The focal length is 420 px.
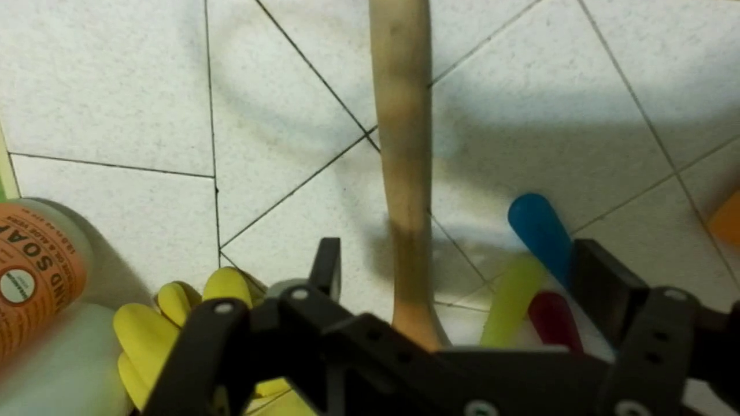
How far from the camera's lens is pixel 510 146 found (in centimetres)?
20.7

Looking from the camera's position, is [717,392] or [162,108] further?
[162,108]

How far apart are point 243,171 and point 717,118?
0.228 m

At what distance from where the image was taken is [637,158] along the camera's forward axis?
0.207 m

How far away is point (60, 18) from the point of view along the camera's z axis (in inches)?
7.53

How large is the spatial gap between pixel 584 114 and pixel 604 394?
159 millimetres

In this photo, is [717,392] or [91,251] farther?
[91,251]

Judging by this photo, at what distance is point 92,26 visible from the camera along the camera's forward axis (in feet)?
0.630

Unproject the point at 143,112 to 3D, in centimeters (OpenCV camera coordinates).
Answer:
(-11.3, -4.8, 20.8)

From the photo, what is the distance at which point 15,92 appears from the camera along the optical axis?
20.7cm

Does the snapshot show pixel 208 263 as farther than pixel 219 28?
Yes

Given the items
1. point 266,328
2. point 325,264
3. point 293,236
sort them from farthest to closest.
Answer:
point 293,236 > point 325,264 > point 266,328

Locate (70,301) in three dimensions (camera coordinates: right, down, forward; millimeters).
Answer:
(-161, 49, 225)

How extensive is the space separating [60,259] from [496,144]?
0.737 ft

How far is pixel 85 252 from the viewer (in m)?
0.230

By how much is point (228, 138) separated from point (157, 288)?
0.351 feet

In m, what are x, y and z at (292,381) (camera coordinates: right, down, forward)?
(-0.022, 0.047, 0.115)

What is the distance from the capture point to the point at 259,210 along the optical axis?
22.8 centimetres

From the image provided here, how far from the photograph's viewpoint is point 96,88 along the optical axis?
20.4 cm

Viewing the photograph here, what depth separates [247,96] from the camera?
0.203 meters

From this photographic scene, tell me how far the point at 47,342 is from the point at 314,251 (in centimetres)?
14.1

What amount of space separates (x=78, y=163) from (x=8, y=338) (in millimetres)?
88

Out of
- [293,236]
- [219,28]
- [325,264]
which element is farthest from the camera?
[293,236]
